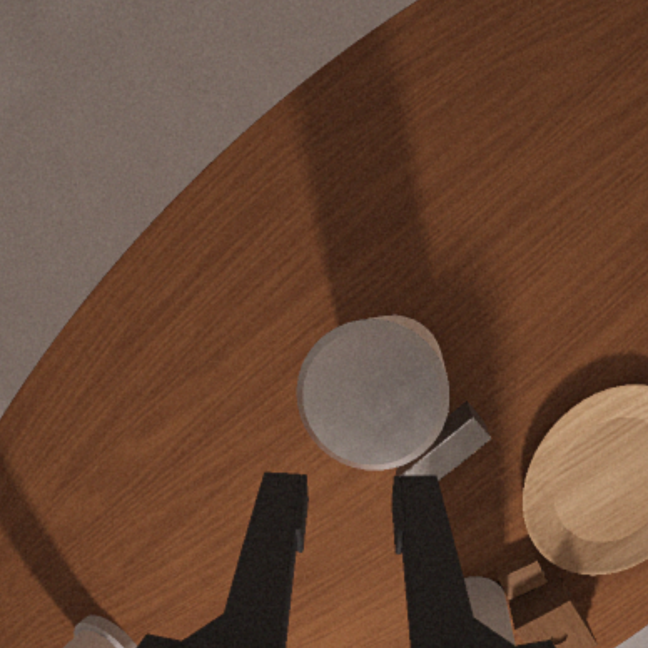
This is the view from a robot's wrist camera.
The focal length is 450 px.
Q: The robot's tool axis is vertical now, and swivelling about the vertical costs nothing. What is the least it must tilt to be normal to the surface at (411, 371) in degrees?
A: 0 degrees
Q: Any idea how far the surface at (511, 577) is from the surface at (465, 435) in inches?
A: 5 inches
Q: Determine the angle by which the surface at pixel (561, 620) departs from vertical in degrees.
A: 90 degrees
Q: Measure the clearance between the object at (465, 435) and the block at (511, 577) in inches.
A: 4 inches
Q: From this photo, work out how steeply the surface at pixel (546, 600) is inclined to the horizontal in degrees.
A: 89 degrees
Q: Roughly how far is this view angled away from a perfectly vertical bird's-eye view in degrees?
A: 14 degrees
